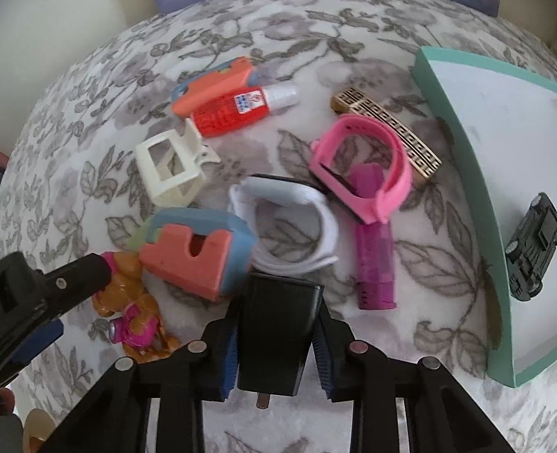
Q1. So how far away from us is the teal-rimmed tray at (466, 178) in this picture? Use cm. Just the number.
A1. 11.6

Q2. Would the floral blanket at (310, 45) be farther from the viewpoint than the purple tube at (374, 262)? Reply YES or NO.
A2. YES

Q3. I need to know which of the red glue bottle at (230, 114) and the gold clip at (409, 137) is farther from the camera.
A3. red glue bottle

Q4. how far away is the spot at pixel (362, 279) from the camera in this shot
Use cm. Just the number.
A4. 11.9

